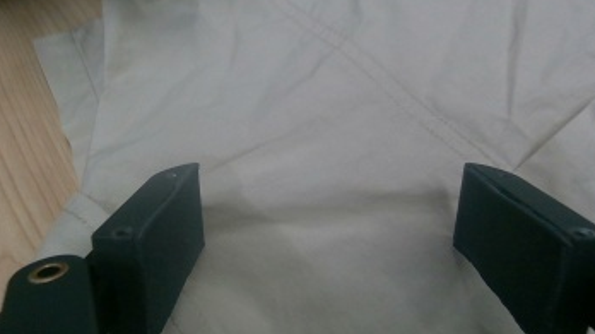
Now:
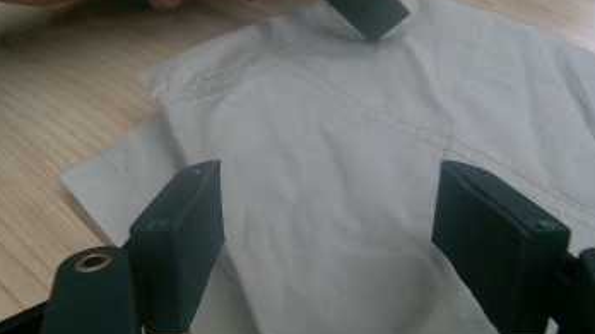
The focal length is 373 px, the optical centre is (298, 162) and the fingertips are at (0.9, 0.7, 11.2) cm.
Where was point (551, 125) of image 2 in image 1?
[466, 43]
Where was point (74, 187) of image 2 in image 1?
[44, 62]
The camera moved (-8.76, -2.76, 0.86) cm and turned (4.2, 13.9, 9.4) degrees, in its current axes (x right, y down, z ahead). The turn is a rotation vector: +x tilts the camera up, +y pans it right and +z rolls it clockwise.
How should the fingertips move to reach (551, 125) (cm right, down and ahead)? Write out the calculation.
In image 1: (466, 43)
Lens distortion: small
Corrected for the turn = (466, 43) rotated by (-4.2, -13.9, -9.4) degrees = (347, 63)
Parallax in x = 347 - 551 = -204 px
Pixels from centre = 347 - 298 = 49 px
Depth = (focal length × move right - pixels from centre × move ahead) / parallax = (373 × (-8.76) - 49 × 0.86) / (-204) = (-3267.48 - 42.14) / (-204) = -3309.62 / (-204) = 16.2 cm
Right of the camera = (x - centre x) × depth / focal length = (551 - 298) × 16.2 / 373 = 11.0 cm
Down from the camera = (y - centre y) × depth / focal length = (125 - 162) × 16.2 / 373 = -1.6 cm
From the fingertips = (right, down, depth) - fingertips = (11.0, -1.6, 16.2) - (0.9, 0.7, 11.2) = (10.1, -2.3, 5.0) cm
Between the fingers? no
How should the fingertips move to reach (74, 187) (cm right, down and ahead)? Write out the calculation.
In image 1: (44, 62)
Lens distortion: small
Corrected for the turn = (44, 62) rotated by (-4.2, -13.9, -9.4) degrees = (-128, 131)
Parallax in x = -128 - 74 = -202 px
Pixels from centre = -128 - 298 = -426 px
Depth = (focal length × move right - pixels from centre × move ahead) / parallax = (373 × (-8.76) - (-426) × 0.86) / (-202) = (-3267.48 - (-366.36)) / (-202) = -2901.12 / (-202) = 14.4 cm
Right of the camera = (x - centre x) × depth / focal length = (74 - 298) × 14.4 / 373 = -8.6 cm
Down from the camera = (y - centre y) × depth / focal length = (187 - 162) × 14.4 / 373 = 1.0 cm
From the fingertips = (right, down, depth) - fingertips = (-8.6, 1.0, 14.4) - (0.9, 0.7, 11.2) = (-9.5, 0.3, 3.2) cm
Between the fingers? no
